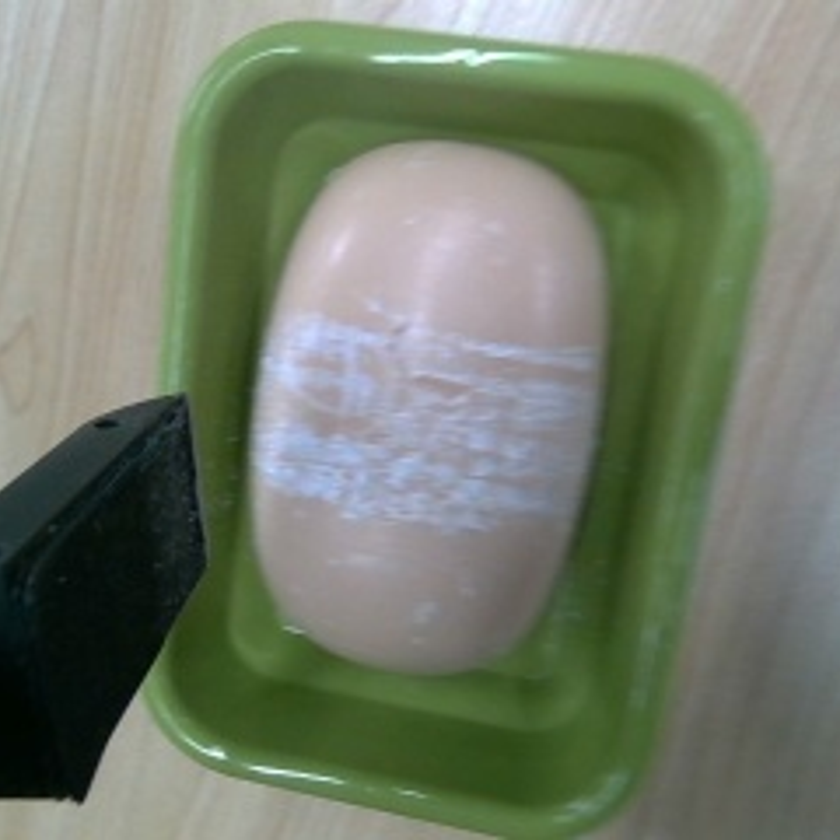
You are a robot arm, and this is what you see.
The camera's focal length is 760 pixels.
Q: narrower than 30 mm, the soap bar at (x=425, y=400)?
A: No
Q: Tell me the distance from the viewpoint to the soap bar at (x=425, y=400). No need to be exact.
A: 116 mm
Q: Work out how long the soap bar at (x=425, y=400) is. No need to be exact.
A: 86 mm
